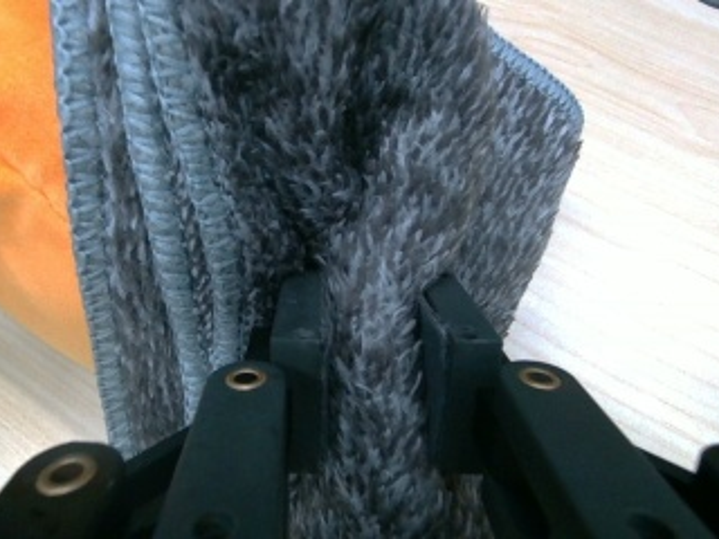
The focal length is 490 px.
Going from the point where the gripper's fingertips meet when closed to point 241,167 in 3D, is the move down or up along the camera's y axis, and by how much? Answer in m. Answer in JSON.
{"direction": "up", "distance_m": 0.024}

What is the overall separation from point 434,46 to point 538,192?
0.048 metres

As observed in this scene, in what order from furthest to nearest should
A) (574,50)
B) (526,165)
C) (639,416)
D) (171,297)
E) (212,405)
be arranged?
(574,50) > (639,416) > (526,165) > (171,297) > (212,405)

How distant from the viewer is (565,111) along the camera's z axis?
11.1cm

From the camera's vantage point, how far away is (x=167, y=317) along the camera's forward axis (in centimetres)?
8.7

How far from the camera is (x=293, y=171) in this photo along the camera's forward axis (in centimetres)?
8.3

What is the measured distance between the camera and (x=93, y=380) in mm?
172

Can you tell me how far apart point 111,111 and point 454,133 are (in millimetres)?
58

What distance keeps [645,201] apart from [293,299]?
0.584 ft

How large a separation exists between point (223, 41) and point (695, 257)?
0.637 ft

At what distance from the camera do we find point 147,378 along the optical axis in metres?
0.090

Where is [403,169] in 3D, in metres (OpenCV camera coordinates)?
(0.007, -0.017, 0.084)

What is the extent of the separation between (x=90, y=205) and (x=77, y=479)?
0.154 feet

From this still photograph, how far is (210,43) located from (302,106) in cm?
1.7

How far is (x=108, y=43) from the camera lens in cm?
7.6

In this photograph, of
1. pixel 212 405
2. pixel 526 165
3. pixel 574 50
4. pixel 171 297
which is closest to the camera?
pixel 212 405

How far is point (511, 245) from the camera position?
117mm

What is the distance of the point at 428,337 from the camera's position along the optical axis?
0.265 feet

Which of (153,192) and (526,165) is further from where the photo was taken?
(526,165)

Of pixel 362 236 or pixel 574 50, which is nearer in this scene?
pixel 362 236

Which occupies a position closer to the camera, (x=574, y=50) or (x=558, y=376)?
(x=558, y=376)

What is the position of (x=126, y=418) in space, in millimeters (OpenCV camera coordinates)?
(-45, 29, 91)

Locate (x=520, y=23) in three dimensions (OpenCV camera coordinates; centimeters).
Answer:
(7.5, -11.6, 23.4)

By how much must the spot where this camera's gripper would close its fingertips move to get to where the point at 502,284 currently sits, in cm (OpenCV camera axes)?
(3.4, -0.3, 0.9)

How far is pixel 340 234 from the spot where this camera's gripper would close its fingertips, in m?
0.029

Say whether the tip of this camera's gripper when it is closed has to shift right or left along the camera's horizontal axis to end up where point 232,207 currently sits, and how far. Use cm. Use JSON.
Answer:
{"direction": "left", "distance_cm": 2.2}

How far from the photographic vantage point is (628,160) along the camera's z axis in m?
0.210
